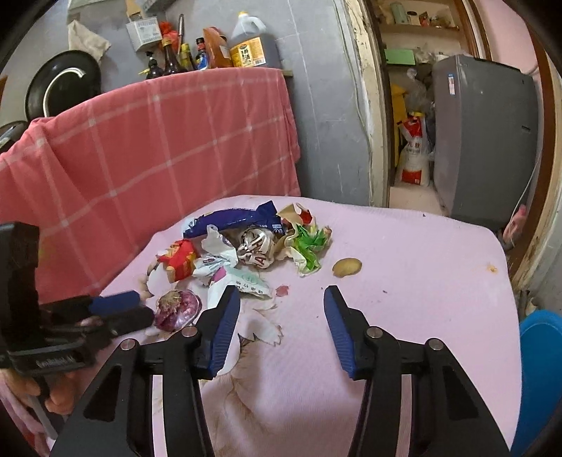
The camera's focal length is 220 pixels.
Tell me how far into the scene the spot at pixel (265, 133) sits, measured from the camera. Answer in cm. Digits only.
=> 46.8
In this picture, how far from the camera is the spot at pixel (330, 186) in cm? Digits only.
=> 69.8
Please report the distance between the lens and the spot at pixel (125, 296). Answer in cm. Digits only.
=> 15.3
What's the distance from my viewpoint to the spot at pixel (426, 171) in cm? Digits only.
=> 119.1
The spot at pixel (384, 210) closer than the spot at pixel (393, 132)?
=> Yes.
